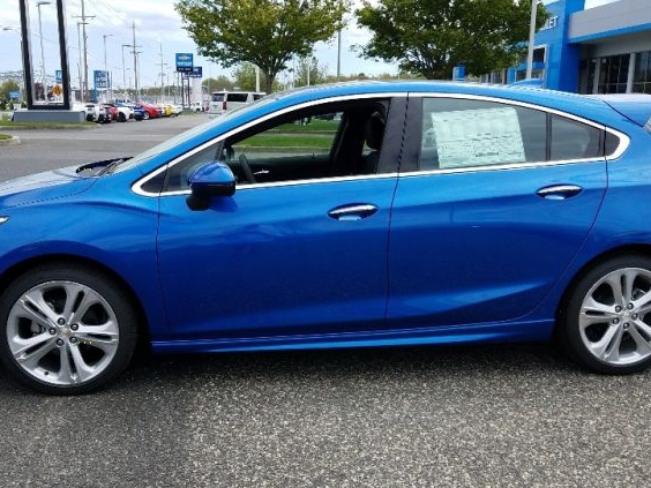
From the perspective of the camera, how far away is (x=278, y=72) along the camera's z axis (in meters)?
44.3

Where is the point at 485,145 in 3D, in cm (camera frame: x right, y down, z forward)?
(86, -52, 422)

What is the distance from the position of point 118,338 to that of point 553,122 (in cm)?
259

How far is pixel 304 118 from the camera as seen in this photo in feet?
14.1

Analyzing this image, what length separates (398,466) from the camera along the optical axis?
3.27 meters

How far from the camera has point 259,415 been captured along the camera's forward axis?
12.4 ft

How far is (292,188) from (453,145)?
0.90 metres

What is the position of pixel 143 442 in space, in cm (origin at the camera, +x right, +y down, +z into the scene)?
(-83, 91, 349)

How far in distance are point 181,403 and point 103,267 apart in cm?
80

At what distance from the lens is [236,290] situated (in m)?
3.95

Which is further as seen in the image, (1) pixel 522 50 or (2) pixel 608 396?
(1) pixel 522 50

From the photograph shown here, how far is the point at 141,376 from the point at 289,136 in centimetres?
159

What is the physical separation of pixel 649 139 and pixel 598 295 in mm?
916

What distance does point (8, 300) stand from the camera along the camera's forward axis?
3.87 meters

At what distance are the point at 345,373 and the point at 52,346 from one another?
160 centimetres

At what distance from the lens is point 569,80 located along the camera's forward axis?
52032 millimetres

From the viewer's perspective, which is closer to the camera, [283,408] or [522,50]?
[283,408]

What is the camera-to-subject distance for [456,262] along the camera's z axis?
408 cm

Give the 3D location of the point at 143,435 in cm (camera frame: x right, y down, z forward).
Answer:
(-85, 89, 356)

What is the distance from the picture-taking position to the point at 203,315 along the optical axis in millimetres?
3982

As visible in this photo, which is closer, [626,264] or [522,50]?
[626,264]
